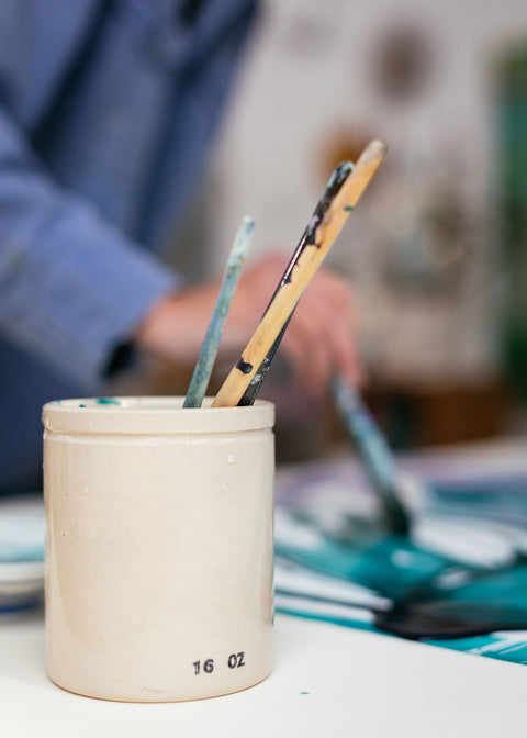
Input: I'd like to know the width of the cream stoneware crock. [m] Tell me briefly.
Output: The width of the cream stoneware crock is 0.085 m.
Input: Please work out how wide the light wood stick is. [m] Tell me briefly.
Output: The light wood stick is approximately 0.007 m in width.
